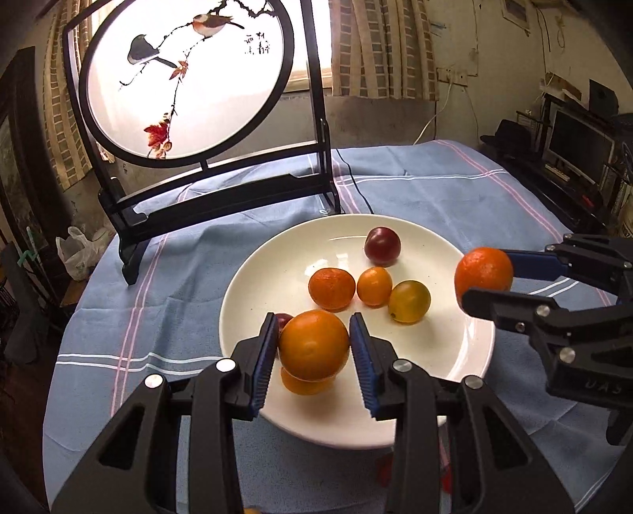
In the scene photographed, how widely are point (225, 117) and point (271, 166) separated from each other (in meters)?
0.236

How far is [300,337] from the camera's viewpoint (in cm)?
10.8

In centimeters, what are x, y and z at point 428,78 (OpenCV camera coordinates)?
(42.6, -67.4, 63.7)

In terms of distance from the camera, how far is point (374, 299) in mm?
219

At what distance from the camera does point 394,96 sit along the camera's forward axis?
2.312 feet

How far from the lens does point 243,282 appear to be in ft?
0.798

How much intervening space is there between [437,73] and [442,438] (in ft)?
4.081

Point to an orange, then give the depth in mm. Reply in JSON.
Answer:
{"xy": [315, 345], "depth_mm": 105}

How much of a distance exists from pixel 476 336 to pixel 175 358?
293 millimetres

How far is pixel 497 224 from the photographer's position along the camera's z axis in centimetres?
30.7

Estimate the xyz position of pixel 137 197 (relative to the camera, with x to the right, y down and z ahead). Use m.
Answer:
(-0.268, -0.096, 0.292)

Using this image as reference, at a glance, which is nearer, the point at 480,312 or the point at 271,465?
the point at 480,312

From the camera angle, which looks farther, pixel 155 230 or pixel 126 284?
pixel 155 230

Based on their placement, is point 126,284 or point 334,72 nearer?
point 126,284

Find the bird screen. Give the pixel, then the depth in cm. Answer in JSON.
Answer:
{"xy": [190, 79], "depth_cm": 21.3}

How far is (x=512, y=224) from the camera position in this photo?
300 millimetres

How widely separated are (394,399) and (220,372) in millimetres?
57

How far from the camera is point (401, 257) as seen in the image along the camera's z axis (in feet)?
0.892

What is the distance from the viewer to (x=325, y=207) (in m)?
0.376
